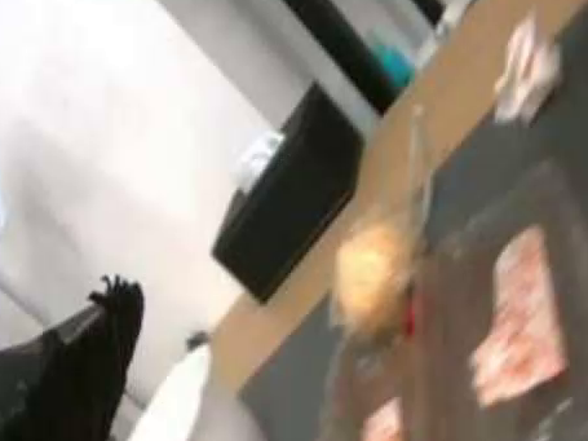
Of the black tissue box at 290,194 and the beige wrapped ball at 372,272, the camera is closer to the beige wrapped ball.
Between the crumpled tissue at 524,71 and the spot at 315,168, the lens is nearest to the crumpled tissue at 524,71.
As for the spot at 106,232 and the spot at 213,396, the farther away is the spot at 106,232.
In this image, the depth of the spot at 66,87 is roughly 0.976 m.
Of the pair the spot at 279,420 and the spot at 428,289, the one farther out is the spot at 279,420.
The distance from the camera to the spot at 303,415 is 0.589 m.
